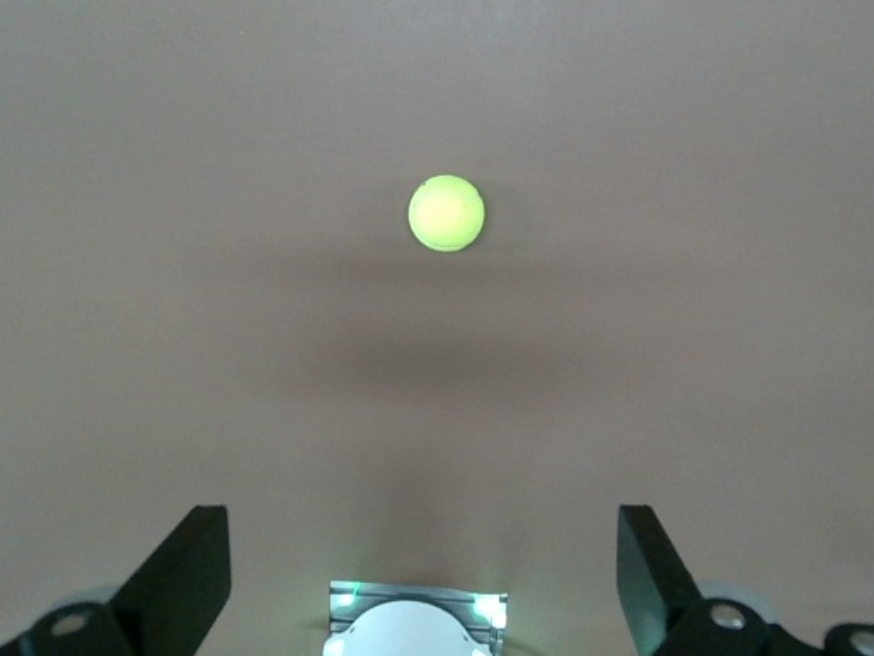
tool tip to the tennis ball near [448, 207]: 41 centimetres.
